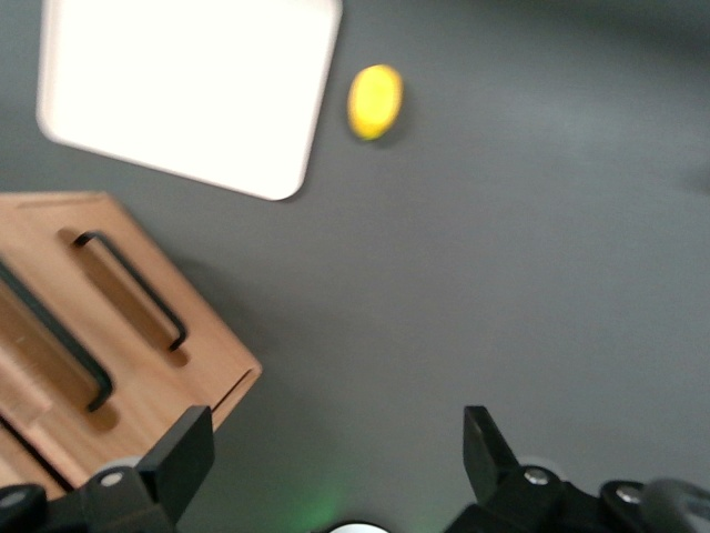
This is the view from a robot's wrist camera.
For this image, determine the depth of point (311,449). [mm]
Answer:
653
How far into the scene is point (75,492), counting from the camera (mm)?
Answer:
99
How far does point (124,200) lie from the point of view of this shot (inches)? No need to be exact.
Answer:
24
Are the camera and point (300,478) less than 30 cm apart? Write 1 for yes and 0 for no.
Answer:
0
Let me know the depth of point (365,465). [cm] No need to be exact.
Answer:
65
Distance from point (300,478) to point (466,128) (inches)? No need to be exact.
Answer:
22
